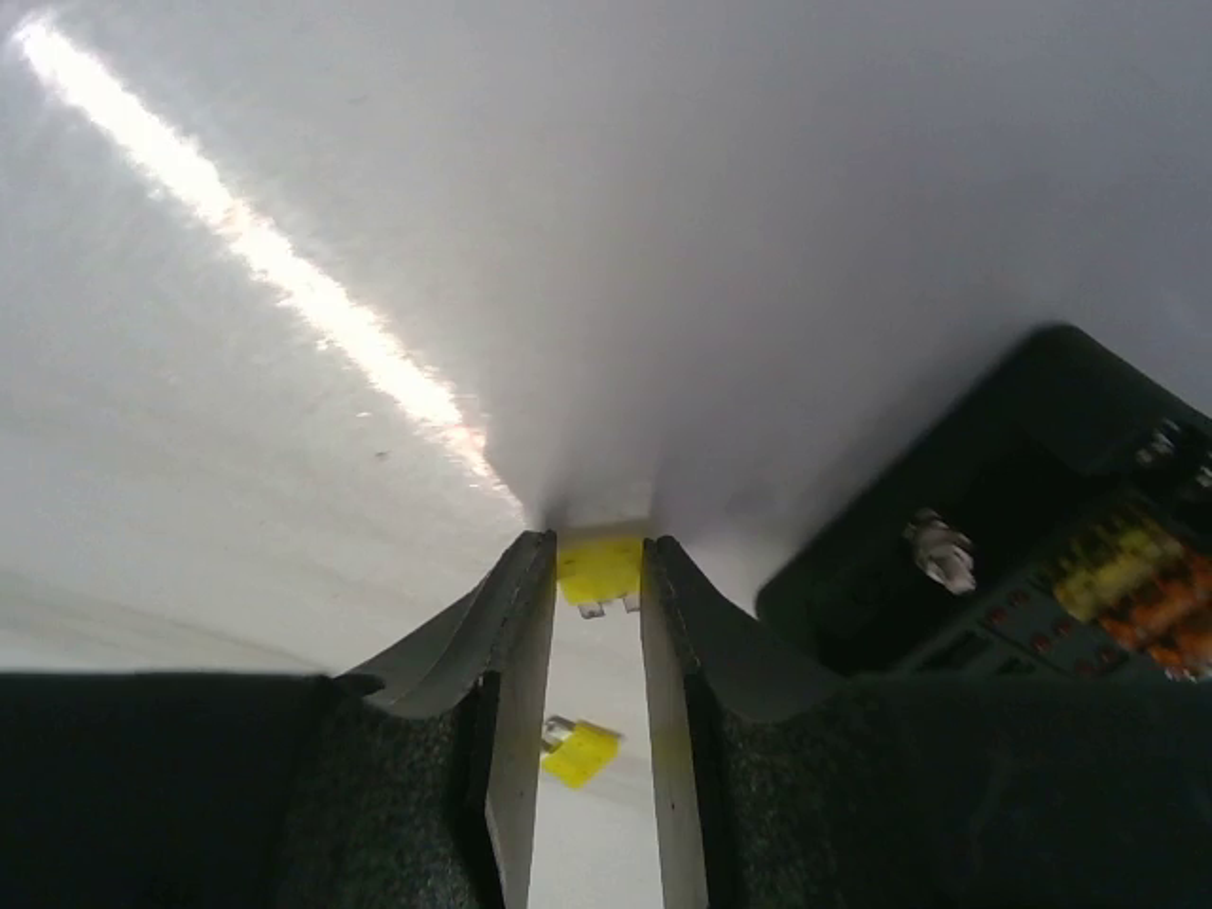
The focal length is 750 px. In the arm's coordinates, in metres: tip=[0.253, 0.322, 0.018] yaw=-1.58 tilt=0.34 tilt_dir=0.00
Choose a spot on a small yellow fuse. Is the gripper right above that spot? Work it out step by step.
Small yellow fuse: at (603, 565)
Spot straight below the gripper: (583, 547)
Error right in the picture ≈ 0.004 m
Error up in the picture ≈ -0.004 m
Picture right, in the arm's axes = (cos(yaw), sin(yaw)) = (cos(-1.58), sin(-1.58)) = (-0.009, -1.000)
Picture up, in the arm's axes = (-sin(yaw), cos(yaw)) = (1.000, -0.009)
Move = error right × picture right + error up × picture up = 0.004 × (-0.009, -1.000) + (-0.004) × (1.000, -0.009) = (-0.004, -0.004) m
New position = tip + move = (0.253, 0.322) + (-0.004, -0.004) = (0.249, 0.318) m
Length of the move = √((-0.004)² + (-0.004)²) = 0.006 m
Lined up (within 0.02 m)? 0.006 < 0.02, so yes
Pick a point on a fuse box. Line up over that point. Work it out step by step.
Fuse box: at (1061, 550)
Spot straight below the gripper: (583, 547)
Error right in the picture ≈ 0.080 m
Error up in the picture ≈ 0.017 m
Picture right, in the arm's axes = (cos(yaw), sin(yaw)) = (cos(-1.58), sin(-1.58)) = (-0.009, -1.000)
Picture up, in the arm's axes = (-sin(yaw), cos(yaw)) = (1.000, -0.009)
Move = error right × picture right + error up × picture up = 0.080 × (-0.009, -1.000) + 0.017 × (1.000, -0.009) = (0.016, -0.080) m
New position = tip + move = (0.253, 0.322) + (0.016, -0.080) = (0.269, 0.242) m
Length of the move = √(0.016² + (-0.080)²) = 0.082 m
Lined up before moving (within 0.02 m)? 0.082 ≥ 0.02, so no
